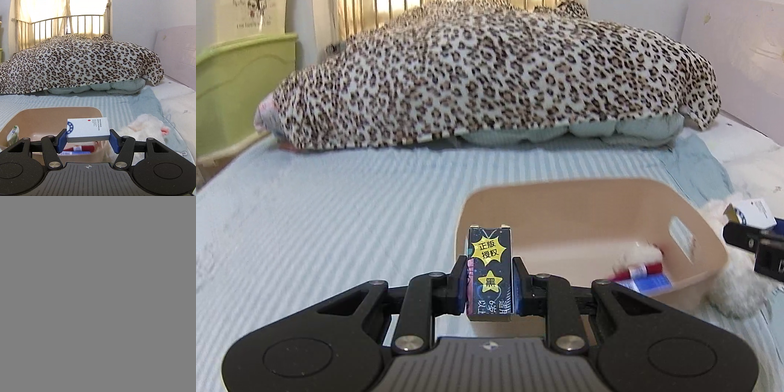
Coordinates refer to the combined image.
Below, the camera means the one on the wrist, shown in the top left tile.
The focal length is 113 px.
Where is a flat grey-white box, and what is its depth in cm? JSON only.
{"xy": [88, 129], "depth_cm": 13.2}
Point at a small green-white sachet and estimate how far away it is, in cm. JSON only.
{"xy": [13, 134], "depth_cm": 28.1}
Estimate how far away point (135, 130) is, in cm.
29.9
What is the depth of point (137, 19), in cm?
94.8
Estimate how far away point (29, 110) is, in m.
0.368
